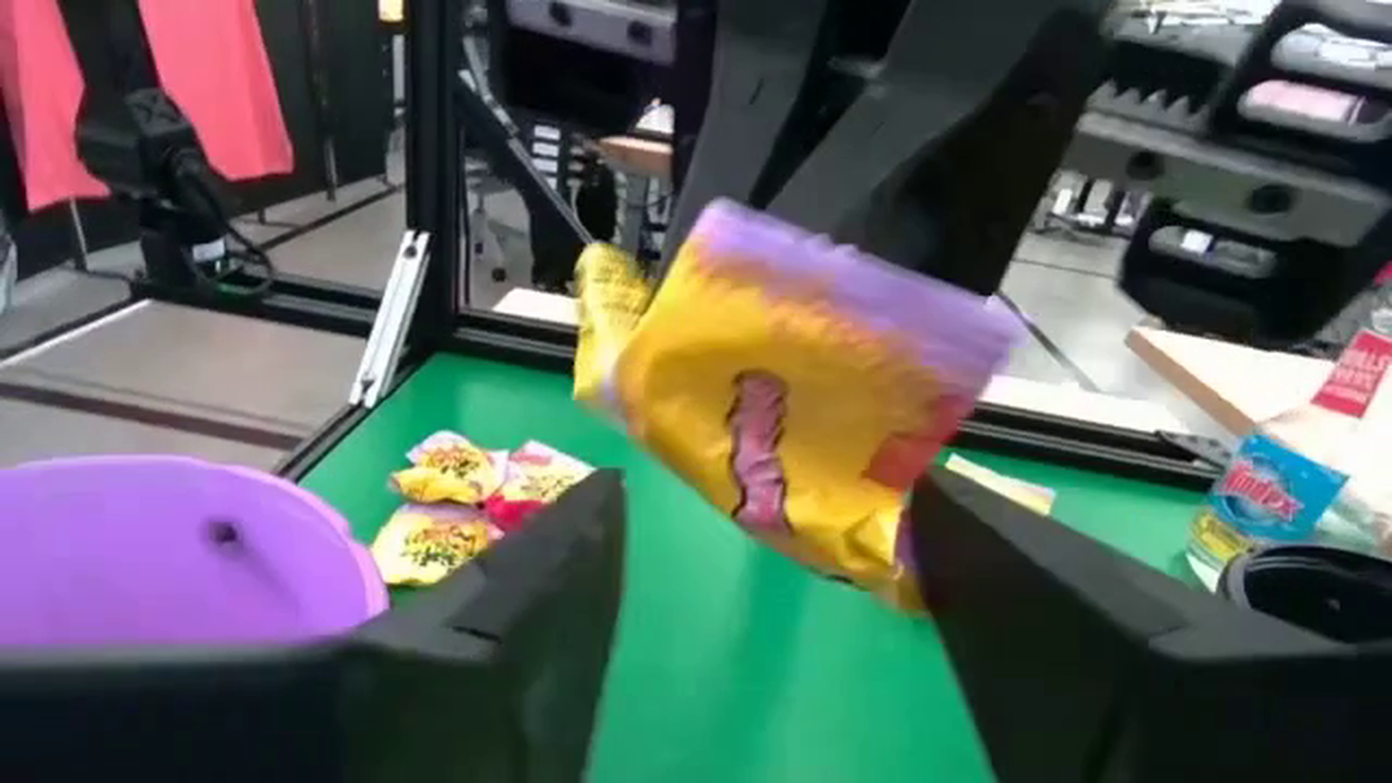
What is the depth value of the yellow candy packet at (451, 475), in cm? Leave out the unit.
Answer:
43.8
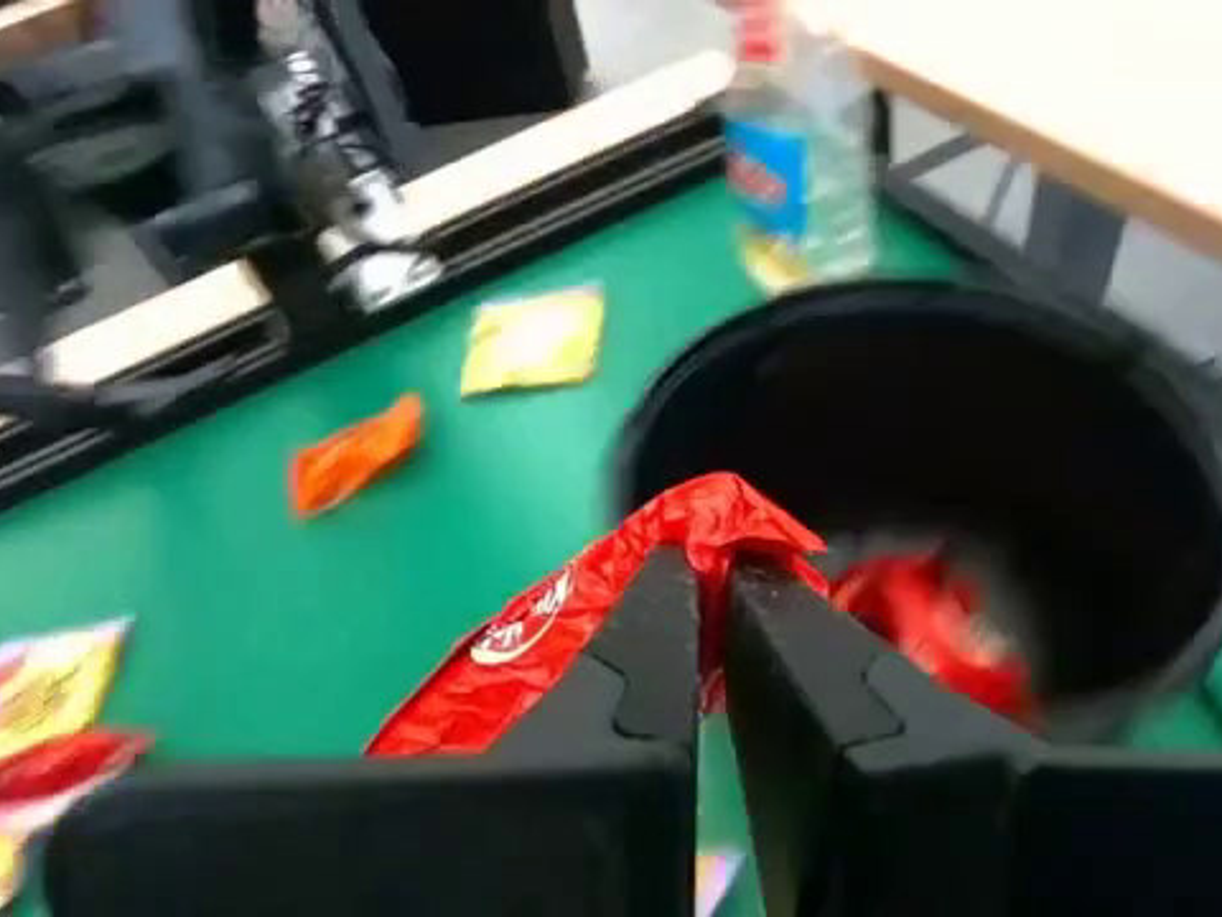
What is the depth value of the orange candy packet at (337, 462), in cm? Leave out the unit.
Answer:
47.0
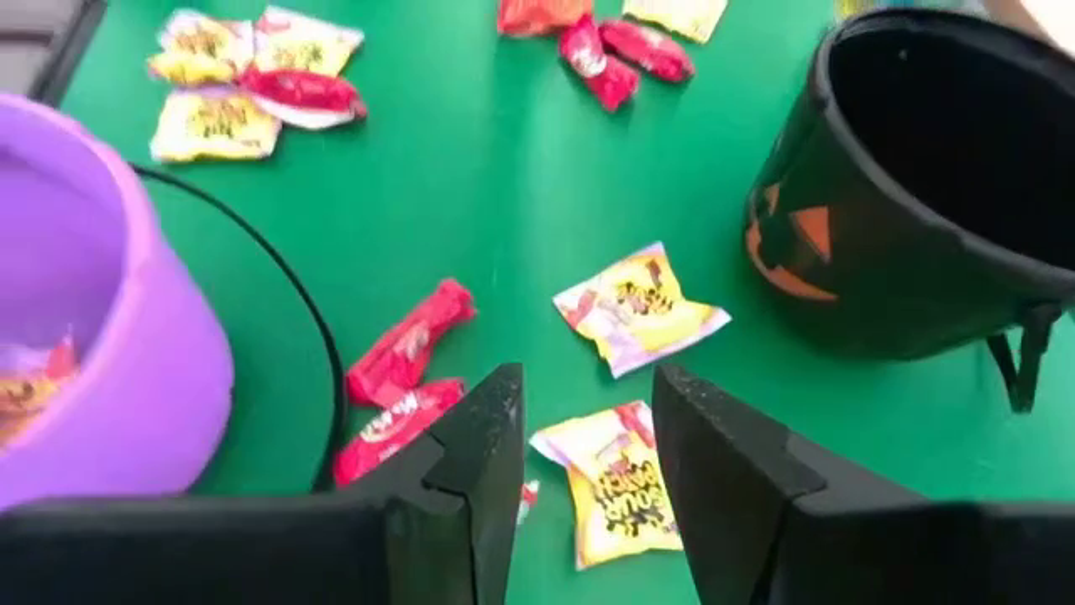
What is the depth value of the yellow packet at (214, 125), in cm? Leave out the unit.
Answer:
36.8
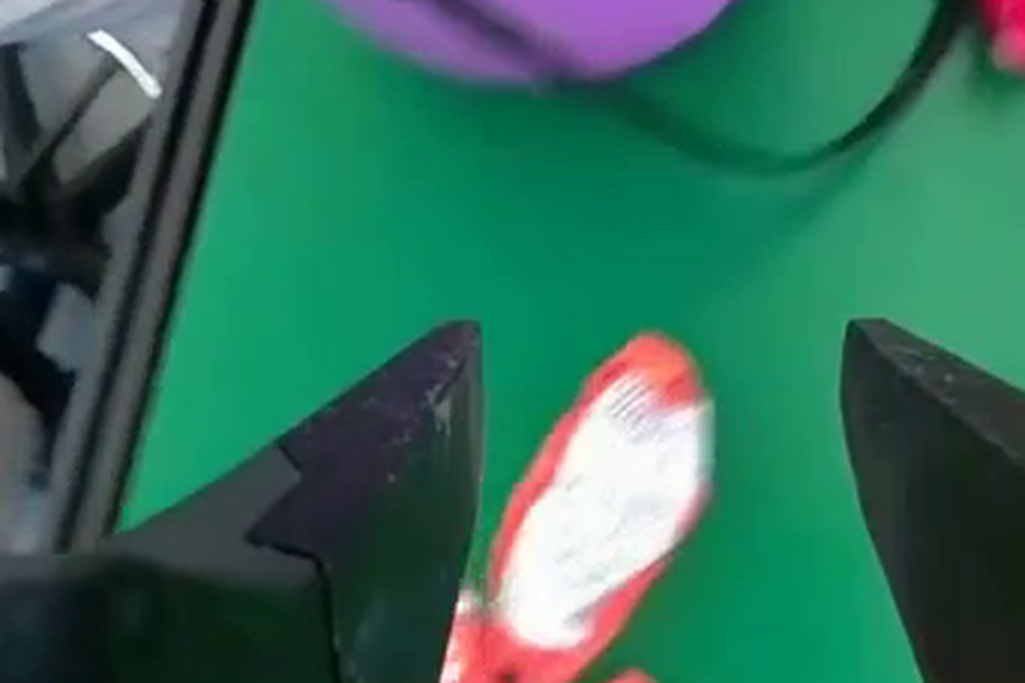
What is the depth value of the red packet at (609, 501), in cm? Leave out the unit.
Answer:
23.0
